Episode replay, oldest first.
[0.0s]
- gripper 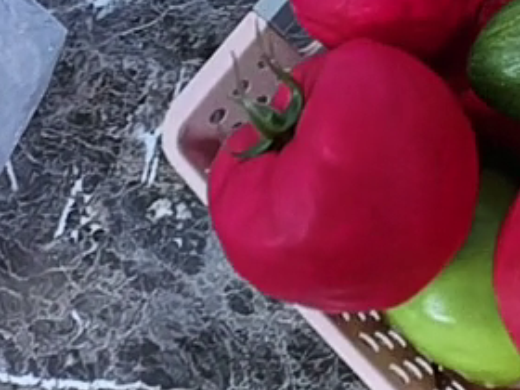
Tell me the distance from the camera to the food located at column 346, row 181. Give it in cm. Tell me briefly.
About 15.1 cm.
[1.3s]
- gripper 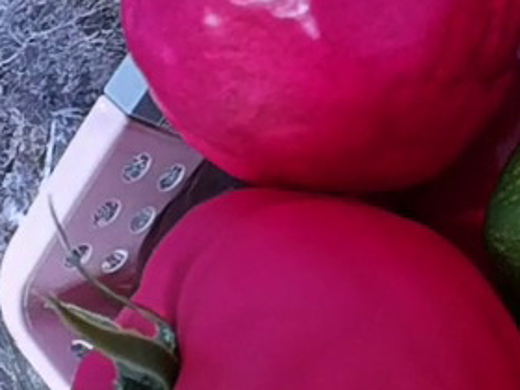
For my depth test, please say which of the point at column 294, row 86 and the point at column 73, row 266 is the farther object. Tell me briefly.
The farther one is the point at column 73, row 266.
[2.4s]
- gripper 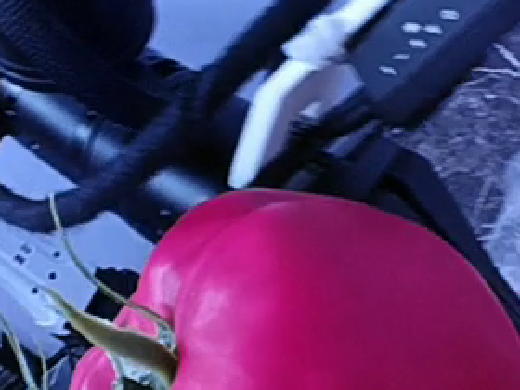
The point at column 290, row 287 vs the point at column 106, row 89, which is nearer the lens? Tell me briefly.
The point at column 290, row 287 is closest.
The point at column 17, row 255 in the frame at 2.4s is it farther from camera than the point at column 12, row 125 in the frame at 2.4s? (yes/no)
yes
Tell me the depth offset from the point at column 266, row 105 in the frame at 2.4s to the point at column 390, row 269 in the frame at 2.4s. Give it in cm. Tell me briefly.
-8.0 cm.
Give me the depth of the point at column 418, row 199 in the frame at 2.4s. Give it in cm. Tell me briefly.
18.0 cm, roughly.
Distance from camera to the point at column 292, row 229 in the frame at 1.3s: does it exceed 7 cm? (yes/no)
yes
